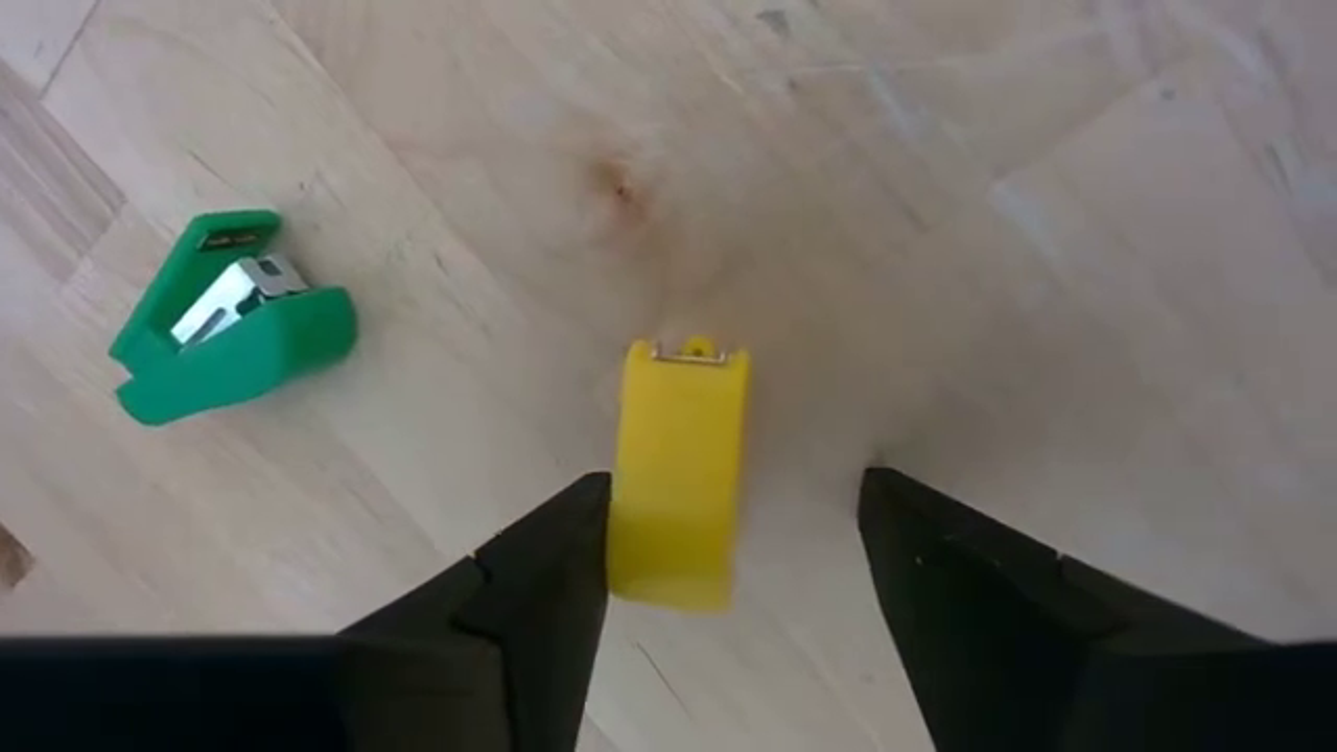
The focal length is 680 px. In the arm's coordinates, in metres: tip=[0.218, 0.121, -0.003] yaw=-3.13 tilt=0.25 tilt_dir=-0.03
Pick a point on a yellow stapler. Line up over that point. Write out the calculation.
Yellow stapler: pixel (679, 473)
Where the gripper would land: (736, 496)
Error right in the image ≈ -0.006 m
Error up in the image ≈ 0.012 m
Image right, in the arm's axes = (cos(yaw), sin(yaw)) = (cos(-3.13), sin(-3.13)) = (-1.000, -0.012)
Image up, in the arm's axes = (-sin(yaw), cos(yaw)) = (0.012, -1.000)
Move = error right × image right + error up × image up = -0.006 × (-1.000, -0.012) + 0.012 × (0.012, -1.000) = (0.006, -0.012) m
Goal = tip + move = (0.218, 0.121) + (0.006, -0.012) = (0.224, 0.109) m
Distance to move = √(0.006² + (-0.012)²) = 0.013 m
Lined up before the move (within 0.02 m)? 0.013 < 0.02, so yes
